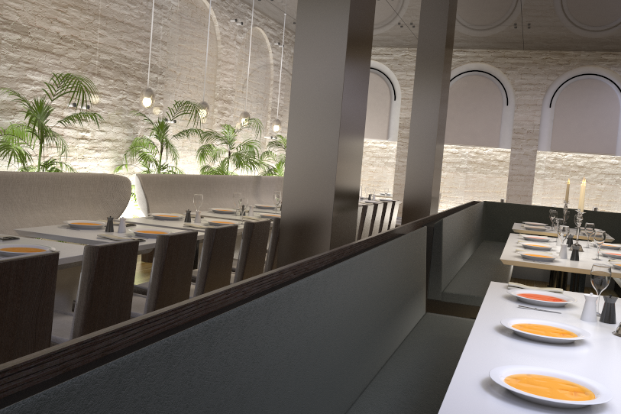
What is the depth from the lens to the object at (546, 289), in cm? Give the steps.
Edge pixels: (507, 285), (563, 289)
Physical span across the line of sight ≈ 30.0 cm
Span in the image = √((563 - 507)² + (289 - 285)²) = 56 px
Focal length ≈ 680 px
Depth = focal length × physical span / span in the image = 680 × 30.0 / 56 = 364.3 cm
